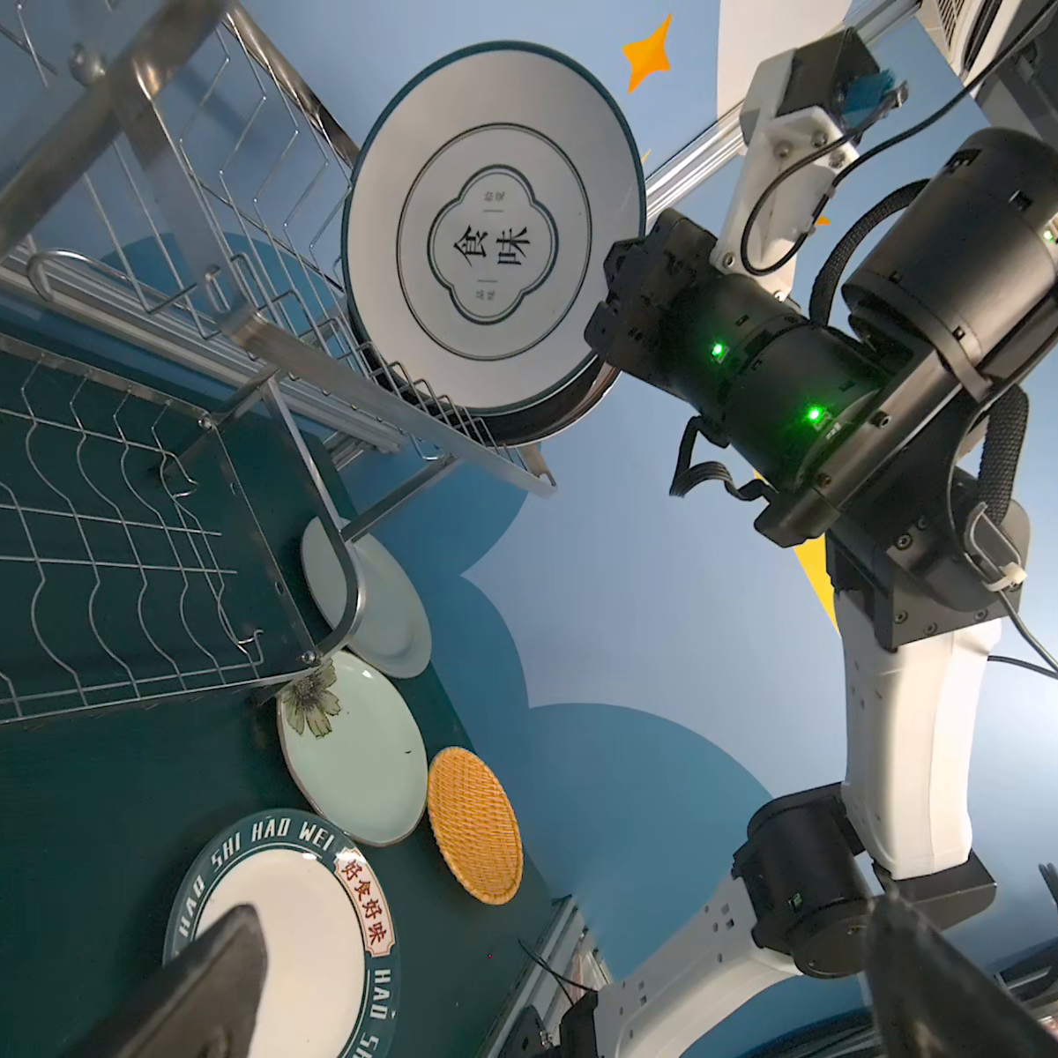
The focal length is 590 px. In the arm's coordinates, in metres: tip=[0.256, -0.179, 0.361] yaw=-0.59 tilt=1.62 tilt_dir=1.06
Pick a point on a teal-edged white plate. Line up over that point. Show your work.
Teal-edged white plate: pixel (490, 228)
Spot straight below the gripper: left of the image
Error right in the image: about -0.138 m, after correcting for the viewing angle (in raw pixels, the point is right of the landing spot)
Error up in the image: about 0.350 m
Image right, in the arm's axes = (cos(yaw), sin(yaw)) = (cos(-0.59), sin(-0.59)) = (0.831, -0.556)
Image up, in the arm's axes = (-sin(yaw), cos(yaw)) = (0.556, 0.831)
Move = error right * image right + error up * image up = -0.138 * (0.831, -0.556) + 0.350 * (0.556, 0.831) = (0.080, 0.368) m
Target = tip + move = (0.256, -0.179) + (0.080, 0.368) = (0.336, 0.189) m
Distance to move = sqrt(0.080^2 + 0.368^2) = 0.377 m
Lined up already (within 0.02 m)? 0.377 >= 0.02, so no
